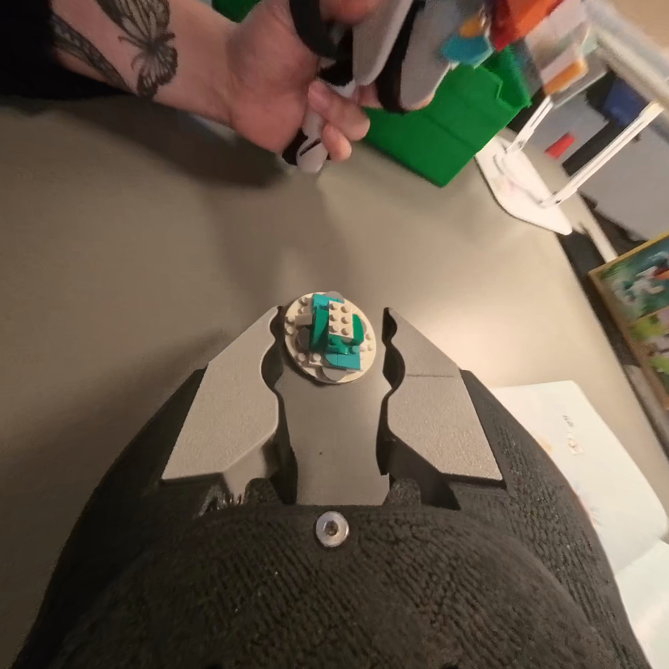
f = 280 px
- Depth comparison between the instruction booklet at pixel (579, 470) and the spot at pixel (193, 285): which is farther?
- the instruction booklet at pixel (579, 470)
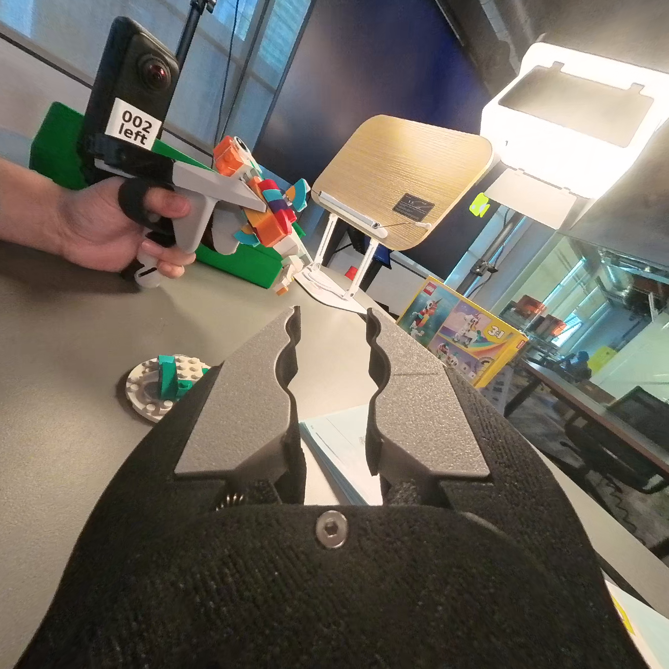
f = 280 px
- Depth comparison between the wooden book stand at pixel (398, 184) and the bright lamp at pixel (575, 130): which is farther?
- the wooden book stand
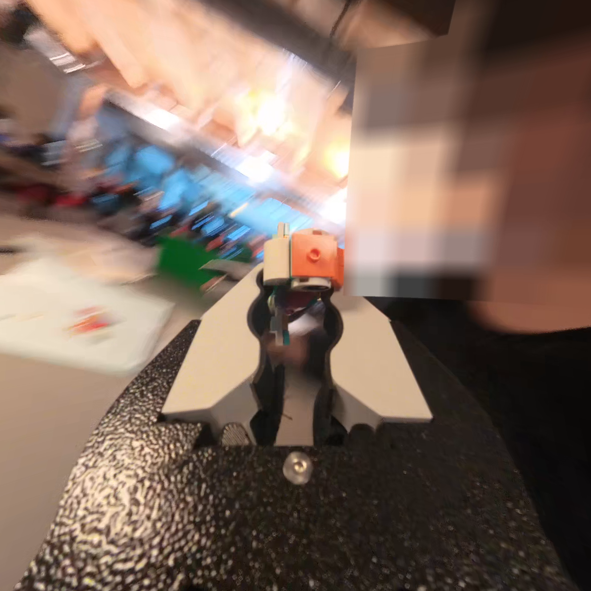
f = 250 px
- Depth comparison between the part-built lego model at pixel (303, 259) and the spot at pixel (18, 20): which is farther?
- the spot at pixel (18, 20)
